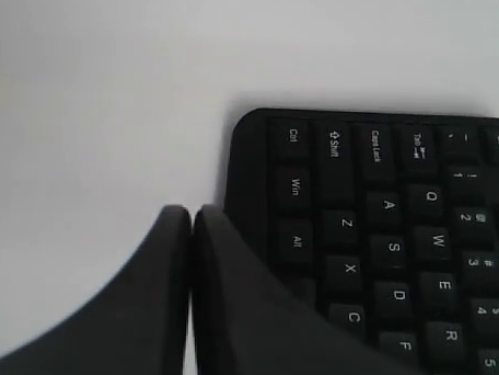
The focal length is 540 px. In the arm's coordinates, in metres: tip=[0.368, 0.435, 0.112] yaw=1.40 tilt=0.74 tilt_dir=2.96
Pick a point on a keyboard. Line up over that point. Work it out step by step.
Keyboard: at (391, 219)
Going straight down, the gripper lands at: (178, 305)
Error right in the image ~ 0.090 m
Error up in the image ~ 0.035 m
Image right, in the arm's axes = (cos(yaw), sin(yaw)) = (cos(1.40), sin(1.40)) = (0.170, 0.985)
Image up, in the arm's axes = (-sin(yaw), cos(yaw)) = (-0.985, 0.170)
Move = error right * image right + error up * image up = 0.090 * (0.170, 0.985) + 0.035 * (-0.985, 0.170) = (-0.019, 0.095) m
New position = tip + move = (0.368, 0.435) + (-0.019, 0.095) = (0.349, 0.530) m
Distance to move = sqrt((-0.019)**2 + 0.095**2) = 0.097 m
Lined up before moving (within 0.02 m)? 0.097 >= 0.02, so no
